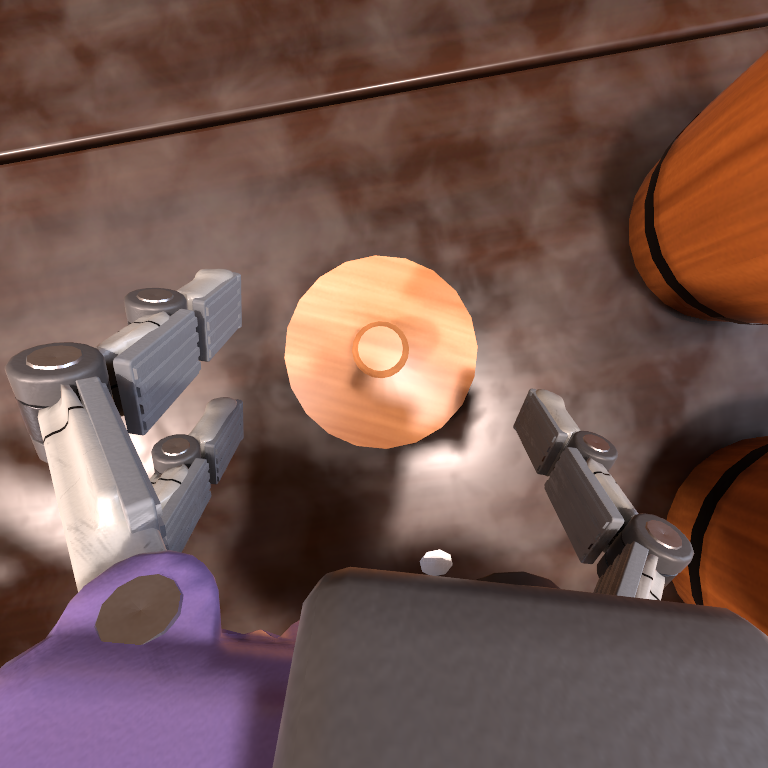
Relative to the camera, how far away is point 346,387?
9.39 inches

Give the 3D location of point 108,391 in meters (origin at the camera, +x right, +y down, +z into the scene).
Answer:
(-0.052, 0.001, 0.073)

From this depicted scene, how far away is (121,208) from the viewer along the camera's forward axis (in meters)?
0.26

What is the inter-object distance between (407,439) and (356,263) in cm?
11.4

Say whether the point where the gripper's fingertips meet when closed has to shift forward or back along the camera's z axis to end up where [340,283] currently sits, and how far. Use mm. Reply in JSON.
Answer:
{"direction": "forward", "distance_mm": 85}

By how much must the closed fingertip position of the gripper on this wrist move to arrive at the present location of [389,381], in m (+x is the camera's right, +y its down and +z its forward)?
(0.002, -0.006, 0.083)

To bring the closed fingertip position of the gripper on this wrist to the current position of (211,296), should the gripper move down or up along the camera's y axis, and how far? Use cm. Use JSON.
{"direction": "up", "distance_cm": 3.0}

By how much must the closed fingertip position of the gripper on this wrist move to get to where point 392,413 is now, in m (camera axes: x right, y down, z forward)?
(0.004, 0.014, 0.085)

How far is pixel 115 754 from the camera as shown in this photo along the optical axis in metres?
0.03

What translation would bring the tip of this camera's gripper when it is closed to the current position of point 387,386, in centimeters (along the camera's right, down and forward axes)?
(0.1, -0.3, 8.3)

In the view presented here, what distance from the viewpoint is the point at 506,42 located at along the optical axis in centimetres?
25.4

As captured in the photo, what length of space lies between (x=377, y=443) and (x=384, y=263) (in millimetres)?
112

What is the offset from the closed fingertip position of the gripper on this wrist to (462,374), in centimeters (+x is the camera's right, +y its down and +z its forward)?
(4.8, -1.0, 8.7)

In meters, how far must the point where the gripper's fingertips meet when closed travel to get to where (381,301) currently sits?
0.10

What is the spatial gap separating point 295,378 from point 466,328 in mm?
111

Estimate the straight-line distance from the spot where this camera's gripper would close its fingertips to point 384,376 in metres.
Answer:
0.06

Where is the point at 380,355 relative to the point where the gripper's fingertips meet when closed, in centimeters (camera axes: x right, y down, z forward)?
(-0.3, -2.0, 5.3)

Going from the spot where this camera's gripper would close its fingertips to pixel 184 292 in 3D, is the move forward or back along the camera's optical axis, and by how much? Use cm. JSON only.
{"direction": "back", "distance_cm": 4.2}

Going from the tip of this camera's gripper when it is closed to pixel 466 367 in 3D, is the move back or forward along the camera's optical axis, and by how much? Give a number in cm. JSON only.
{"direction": "forward", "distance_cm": 8.7}

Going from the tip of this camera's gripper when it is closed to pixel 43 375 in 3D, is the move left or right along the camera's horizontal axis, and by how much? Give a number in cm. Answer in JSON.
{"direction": "left", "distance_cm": 6.2}
